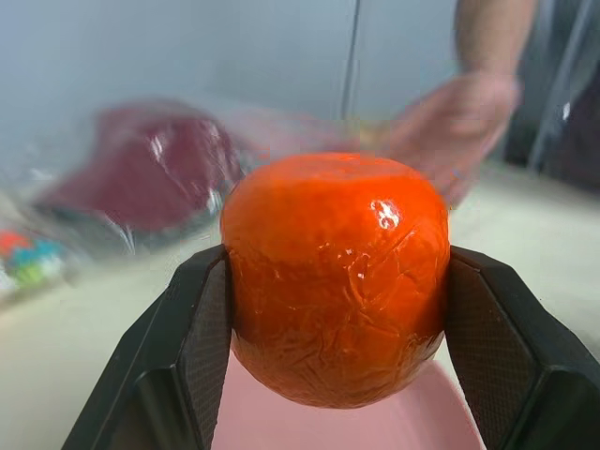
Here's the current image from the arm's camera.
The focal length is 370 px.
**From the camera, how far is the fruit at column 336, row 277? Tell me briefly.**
About 7.5 cm.

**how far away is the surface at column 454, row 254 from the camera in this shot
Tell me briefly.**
Somewhere near 8.8 cm.

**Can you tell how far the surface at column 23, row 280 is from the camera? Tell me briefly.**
The camera is 27.0 cm from the surface at column 23, row 280.

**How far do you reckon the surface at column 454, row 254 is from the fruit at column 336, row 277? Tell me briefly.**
I'd say 3.3 cm.

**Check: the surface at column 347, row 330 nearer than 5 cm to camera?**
No

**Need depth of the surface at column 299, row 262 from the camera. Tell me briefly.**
It's roughly 7.6 cm from the lens.

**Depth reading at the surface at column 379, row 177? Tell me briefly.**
About 8.3 cm.

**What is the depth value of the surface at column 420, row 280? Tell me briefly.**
It's about 8.1 cm away.

